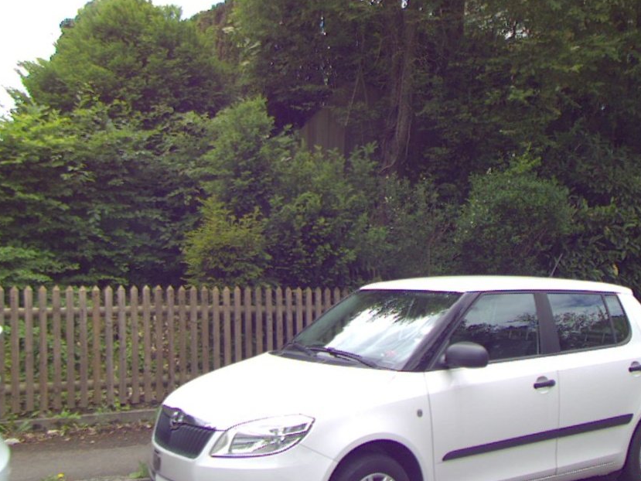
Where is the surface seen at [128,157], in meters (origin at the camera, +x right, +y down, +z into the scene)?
(-2.07, -0.86, 8.17)

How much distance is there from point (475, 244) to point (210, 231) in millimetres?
3385

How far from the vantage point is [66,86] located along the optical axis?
9.04 meters

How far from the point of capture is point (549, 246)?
10.1m

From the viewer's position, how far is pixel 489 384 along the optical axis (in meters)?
4.48

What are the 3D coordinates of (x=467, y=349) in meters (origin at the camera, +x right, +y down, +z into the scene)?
(0.81, 0.58, 4.25)

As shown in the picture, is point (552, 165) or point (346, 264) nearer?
point (346, 264)

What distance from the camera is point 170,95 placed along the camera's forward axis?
9569 millimetres

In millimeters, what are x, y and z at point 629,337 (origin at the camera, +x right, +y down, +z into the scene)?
(2145, 654, 5369)

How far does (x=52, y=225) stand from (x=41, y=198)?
12.7 inches

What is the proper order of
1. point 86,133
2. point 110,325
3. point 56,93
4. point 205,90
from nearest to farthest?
point 110,325 < point 86,133 < point 56,93 < point 205,90

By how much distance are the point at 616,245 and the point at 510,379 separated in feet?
20.8

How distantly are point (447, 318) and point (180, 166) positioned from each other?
16.4 feet

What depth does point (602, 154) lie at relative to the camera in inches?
404

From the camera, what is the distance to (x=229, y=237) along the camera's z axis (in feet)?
24.2

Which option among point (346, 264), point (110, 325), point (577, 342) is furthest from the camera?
point (346, 264)

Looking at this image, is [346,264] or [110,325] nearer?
[110,325]

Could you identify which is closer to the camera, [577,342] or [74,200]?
[577,342]

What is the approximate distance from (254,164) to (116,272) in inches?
76.2

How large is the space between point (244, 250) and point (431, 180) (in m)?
4.09

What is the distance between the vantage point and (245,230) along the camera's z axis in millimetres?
7394

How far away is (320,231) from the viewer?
25.3ft

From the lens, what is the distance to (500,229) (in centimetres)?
895
